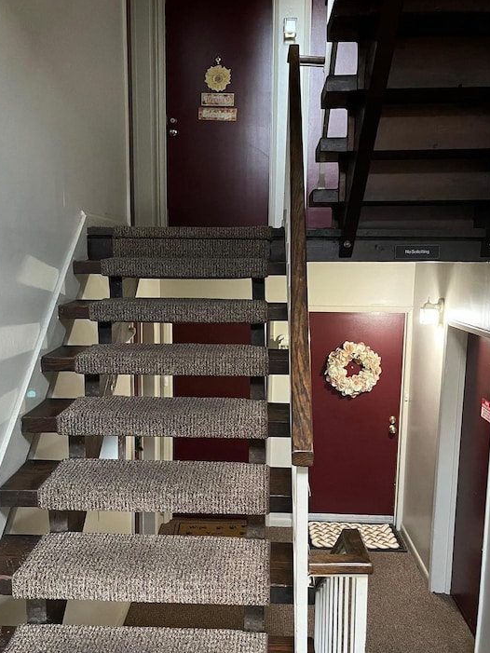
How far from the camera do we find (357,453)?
4928 millimetres

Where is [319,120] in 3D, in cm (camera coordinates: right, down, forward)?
(53, -145, 424)

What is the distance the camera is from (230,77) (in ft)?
13.7

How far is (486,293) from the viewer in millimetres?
3197

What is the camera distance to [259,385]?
2.11m

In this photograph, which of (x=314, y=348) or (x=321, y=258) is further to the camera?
(x=314, y=348)

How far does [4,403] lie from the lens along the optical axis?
68.6 inches

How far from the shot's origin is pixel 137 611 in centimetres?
370

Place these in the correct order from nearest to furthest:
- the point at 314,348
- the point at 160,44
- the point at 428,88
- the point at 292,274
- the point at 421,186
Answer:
the point at 292,274 < the point at 428,88 < the point at 421,186 < the point at 160,44 < the point at 314,348

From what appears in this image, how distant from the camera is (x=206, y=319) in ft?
7.37

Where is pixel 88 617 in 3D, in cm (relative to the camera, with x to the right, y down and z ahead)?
(-74, 139, 273)

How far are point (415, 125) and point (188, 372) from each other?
4.07ft

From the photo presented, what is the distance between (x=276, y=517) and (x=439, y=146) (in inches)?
140

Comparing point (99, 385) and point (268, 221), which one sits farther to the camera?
point (268, 221)

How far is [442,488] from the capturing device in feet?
12.8

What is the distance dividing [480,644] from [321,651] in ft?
5.68

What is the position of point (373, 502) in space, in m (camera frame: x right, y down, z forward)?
(1.08, 1.49, 4.97)

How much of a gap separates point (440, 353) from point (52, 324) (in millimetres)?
2765

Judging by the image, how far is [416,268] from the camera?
4.68 meters

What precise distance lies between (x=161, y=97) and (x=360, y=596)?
3584 mm

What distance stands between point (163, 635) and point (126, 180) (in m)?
2.68

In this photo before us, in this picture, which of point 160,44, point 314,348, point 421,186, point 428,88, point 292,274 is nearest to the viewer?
point 292,274

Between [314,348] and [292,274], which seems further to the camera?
[314,348]
